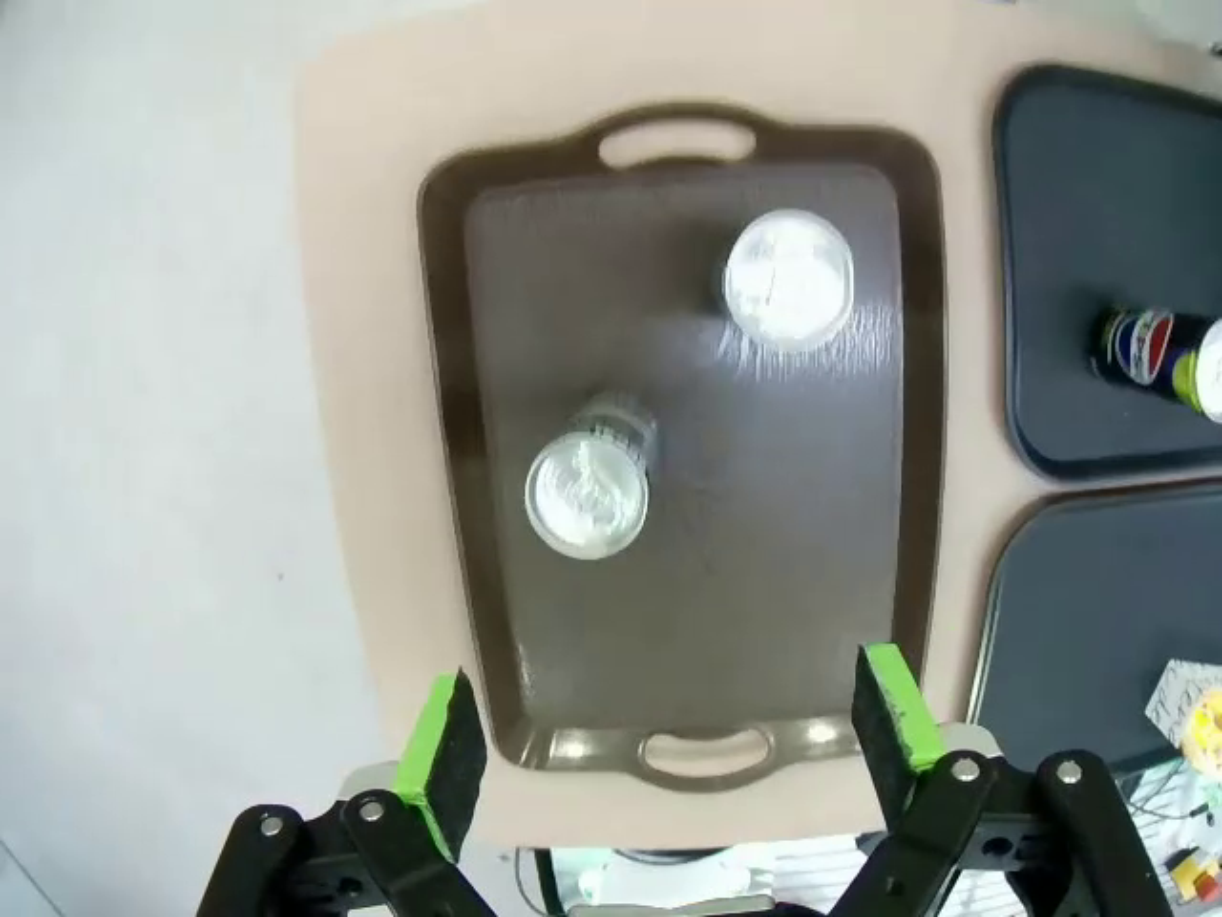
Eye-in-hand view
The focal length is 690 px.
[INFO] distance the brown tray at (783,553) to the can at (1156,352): 25 cm
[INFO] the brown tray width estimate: 29 cm
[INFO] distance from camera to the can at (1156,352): 29 cm
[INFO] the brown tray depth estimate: 41 cm
